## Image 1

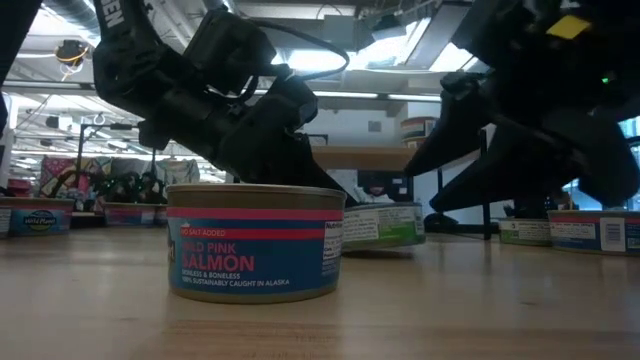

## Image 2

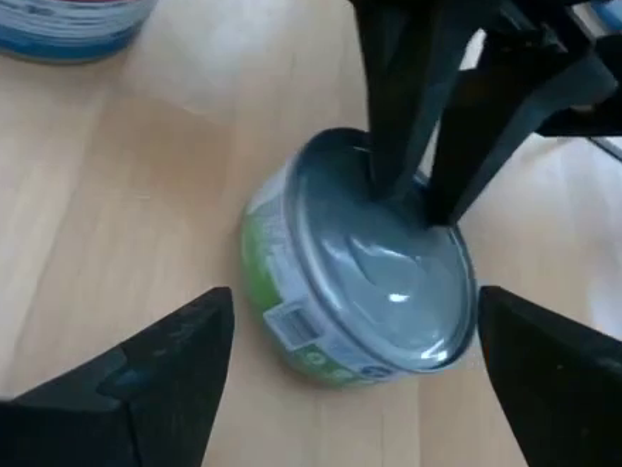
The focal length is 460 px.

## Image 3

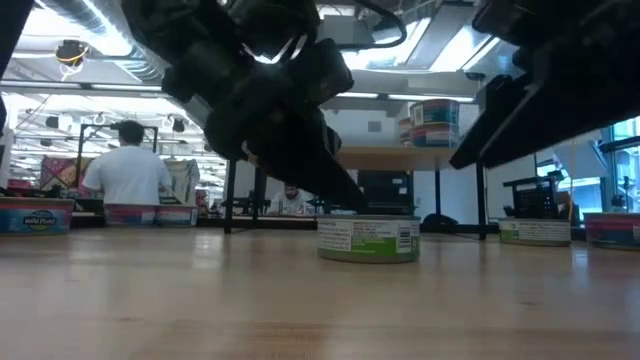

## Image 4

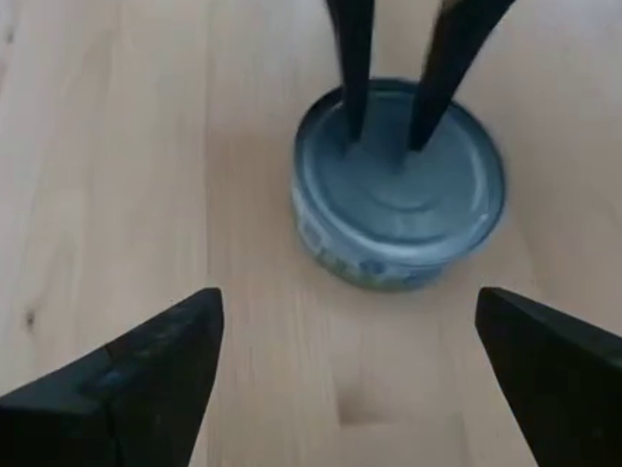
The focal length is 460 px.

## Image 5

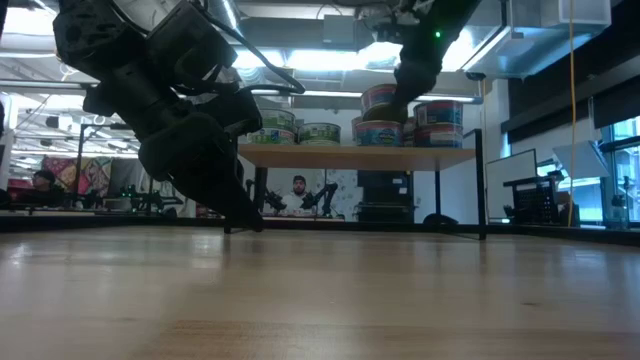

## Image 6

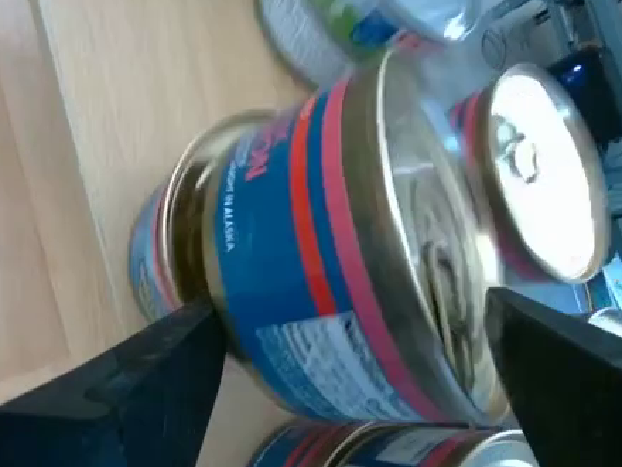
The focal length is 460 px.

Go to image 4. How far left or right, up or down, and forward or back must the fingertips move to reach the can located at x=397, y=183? 24 mm to the right / 15 mm up / 75 mm forward
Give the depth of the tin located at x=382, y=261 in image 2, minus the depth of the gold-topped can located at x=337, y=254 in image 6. 68 mm
